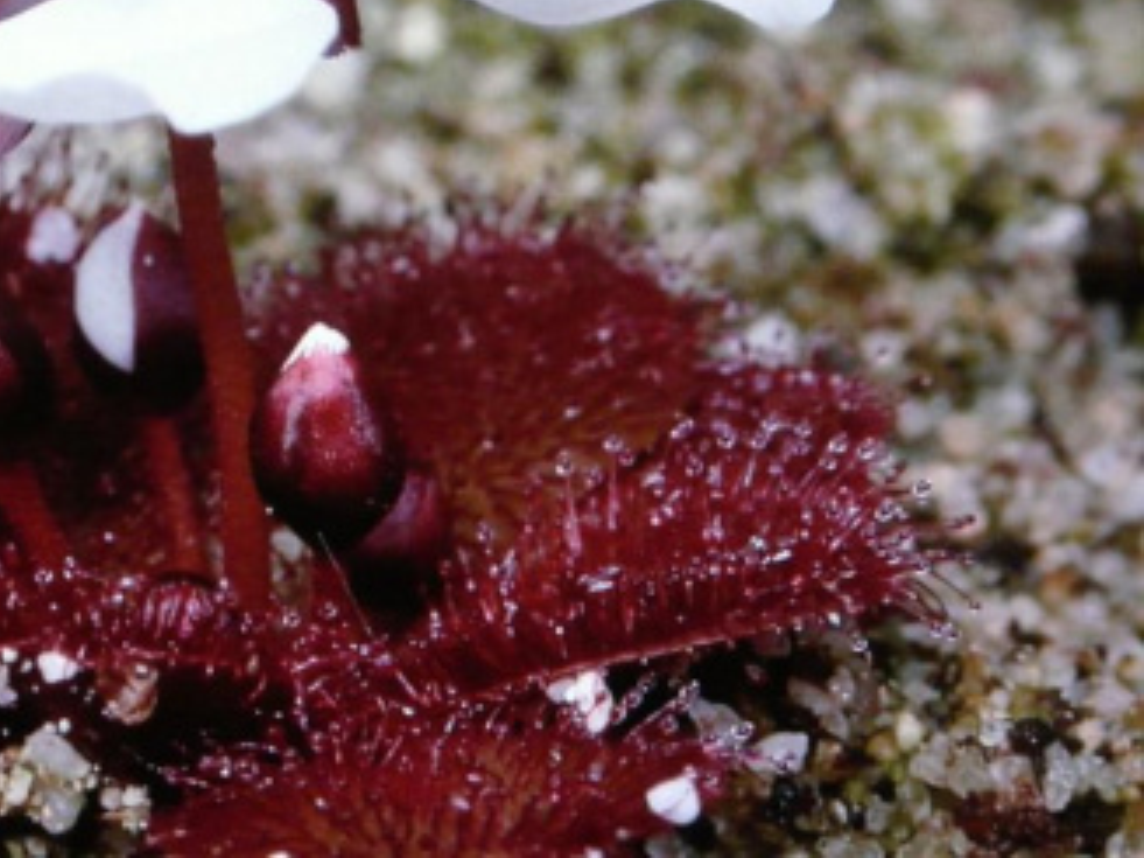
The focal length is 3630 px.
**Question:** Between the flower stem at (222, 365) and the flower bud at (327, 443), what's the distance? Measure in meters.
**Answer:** Approximately 0.004 meters

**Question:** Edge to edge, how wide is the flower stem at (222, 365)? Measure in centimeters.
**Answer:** Approximately 0.1 centimeters

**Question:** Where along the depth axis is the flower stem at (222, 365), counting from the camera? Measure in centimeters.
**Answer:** Approximately 8.5 centimeters

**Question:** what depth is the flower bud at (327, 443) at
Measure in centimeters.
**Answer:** Approximately 8.2 centimeters

